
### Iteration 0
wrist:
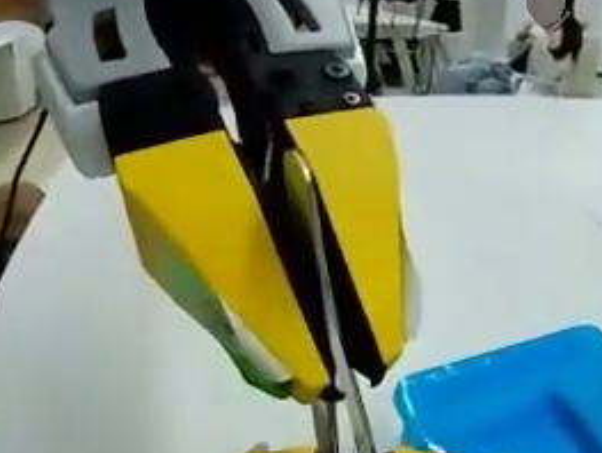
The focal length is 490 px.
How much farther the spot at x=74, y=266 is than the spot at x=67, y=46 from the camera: 28.2 centimeters.
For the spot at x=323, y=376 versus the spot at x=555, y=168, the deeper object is the spot at x=555, y=168.
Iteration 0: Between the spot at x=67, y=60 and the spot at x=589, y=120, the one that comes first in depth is the spot at x=67, y=60.

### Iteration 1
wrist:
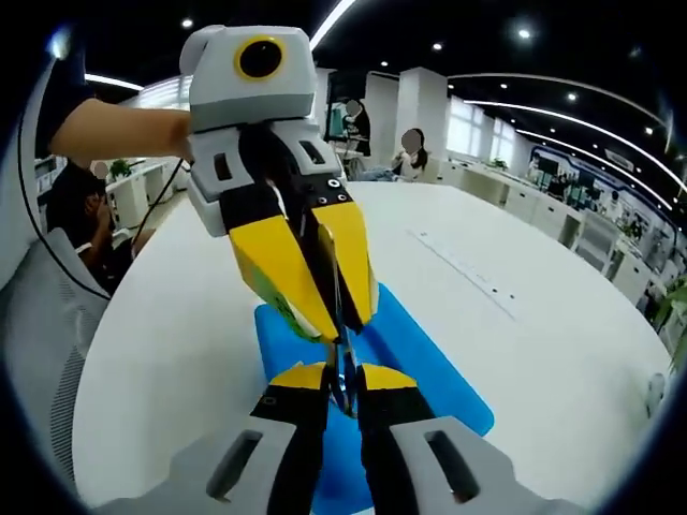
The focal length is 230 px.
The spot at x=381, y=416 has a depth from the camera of 6.2 centimeters.

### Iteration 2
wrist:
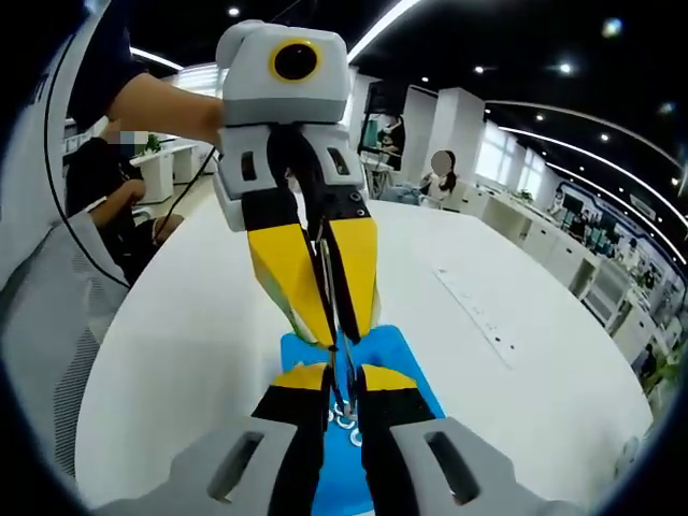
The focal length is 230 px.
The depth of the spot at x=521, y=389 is 21.3 centimeters.

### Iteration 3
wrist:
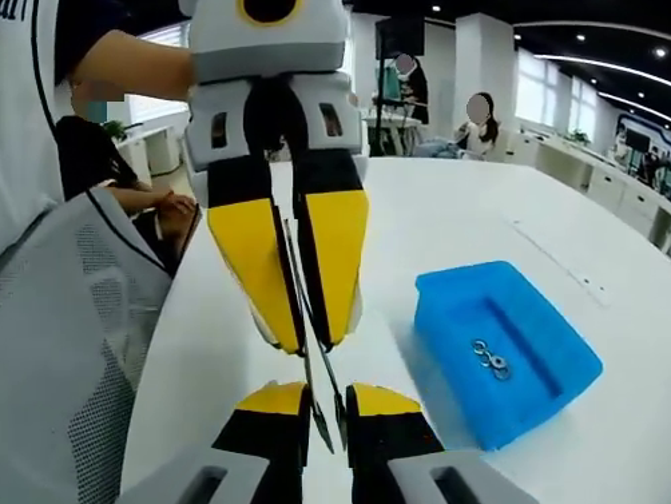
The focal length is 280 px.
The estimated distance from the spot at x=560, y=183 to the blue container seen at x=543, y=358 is 96.1 centimeters.
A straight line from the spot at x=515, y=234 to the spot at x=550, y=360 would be 29.9 centimeters long.
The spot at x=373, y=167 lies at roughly 75.7 centimeters from the camera.
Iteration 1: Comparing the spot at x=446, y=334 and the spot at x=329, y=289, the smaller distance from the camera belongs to the spot at x=329, y=289.
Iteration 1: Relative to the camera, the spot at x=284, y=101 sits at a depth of 10.7 centimeters.

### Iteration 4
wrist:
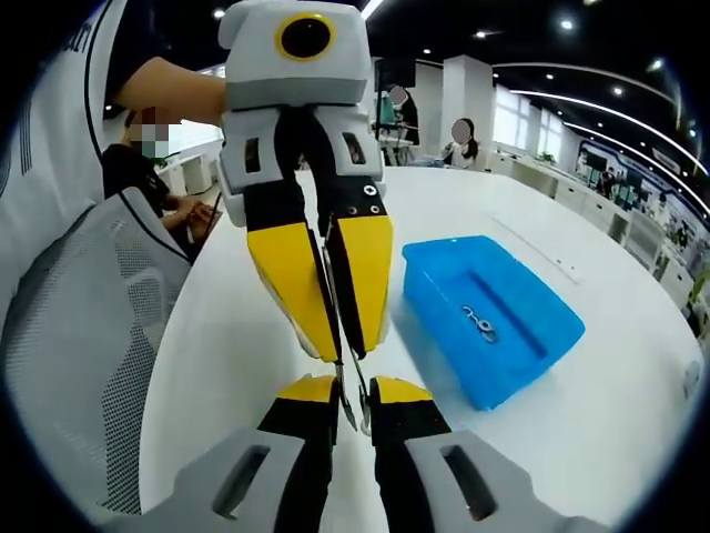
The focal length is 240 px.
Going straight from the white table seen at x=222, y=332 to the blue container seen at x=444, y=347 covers 20.4 centimeters.
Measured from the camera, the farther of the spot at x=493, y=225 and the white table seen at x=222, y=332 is the spot at x=493, y=225.
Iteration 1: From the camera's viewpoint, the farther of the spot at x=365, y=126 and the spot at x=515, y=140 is the spot at x=515, y=140.

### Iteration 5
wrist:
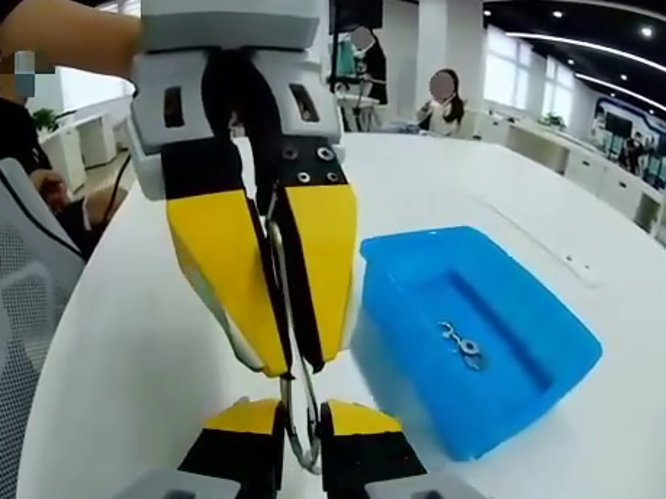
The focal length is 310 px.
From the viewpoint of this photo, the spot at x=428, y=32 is 336.7 centimeters away.
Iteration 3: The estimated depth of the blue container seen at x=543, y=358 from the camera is 20.5 centimeters.
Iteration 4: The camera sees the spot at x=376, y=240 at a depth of 8.3 centimeters.
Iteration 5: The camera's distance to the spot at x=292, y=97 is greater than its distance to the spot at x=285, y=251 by 2.2 centimeters.
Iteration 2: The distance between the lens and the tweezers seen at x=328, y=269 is 9.1 centimeters.
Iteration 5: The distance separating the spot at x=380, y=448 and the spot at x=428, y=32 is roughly 473.2 centimeters.
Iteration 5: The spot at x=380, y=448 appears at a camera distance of 7.0 centimeters.
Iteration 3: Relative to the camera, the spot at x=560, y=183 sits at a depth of 80.3 centimeters.
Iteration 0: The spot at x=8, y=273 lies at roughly 36.9 centimeters from the camera.
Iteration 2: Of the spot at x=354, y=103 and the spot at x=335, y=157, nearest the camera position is the spot at x=335, y=157.
